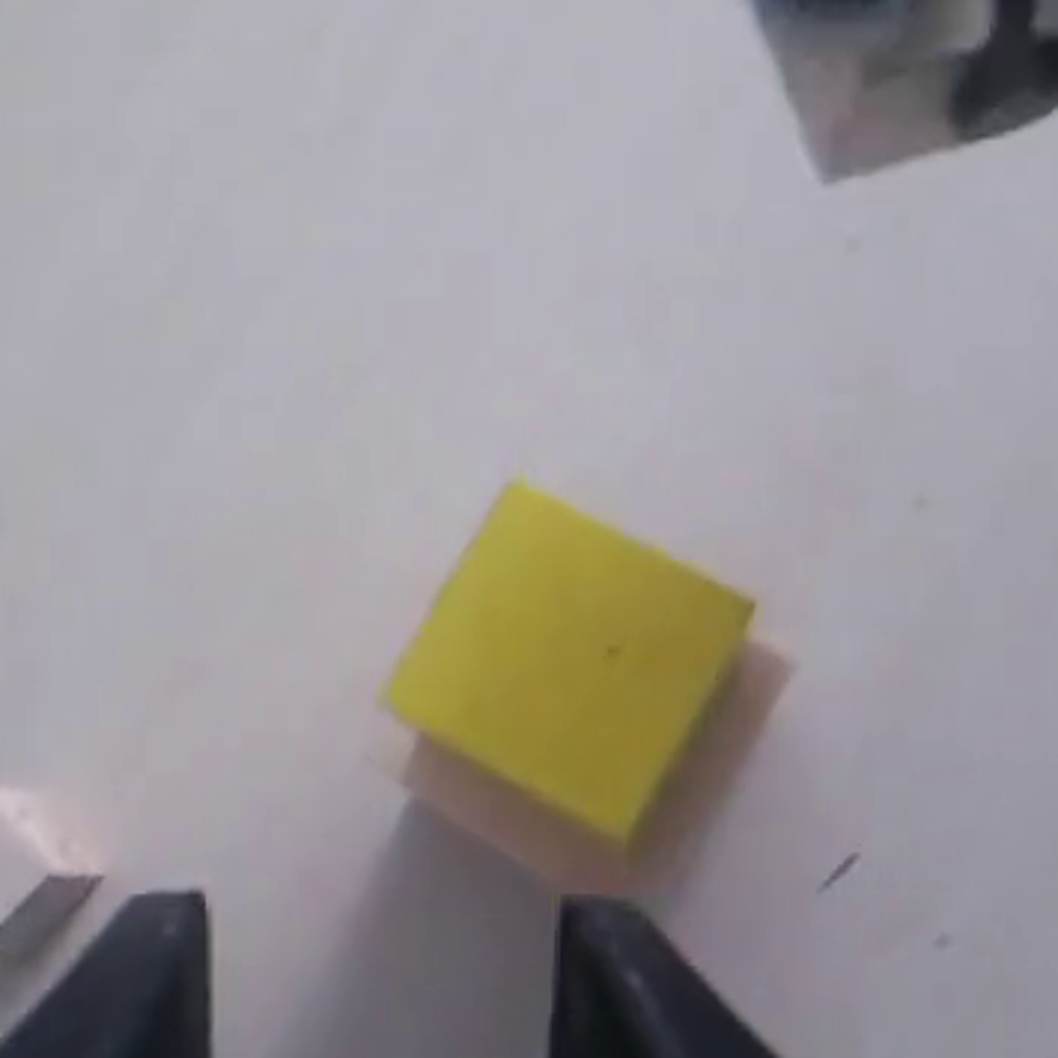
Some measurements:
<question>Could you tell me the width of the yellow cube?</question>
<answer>6.2 cm</answer>
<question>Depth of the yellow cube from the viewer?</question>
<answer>31.2 cm</answer>
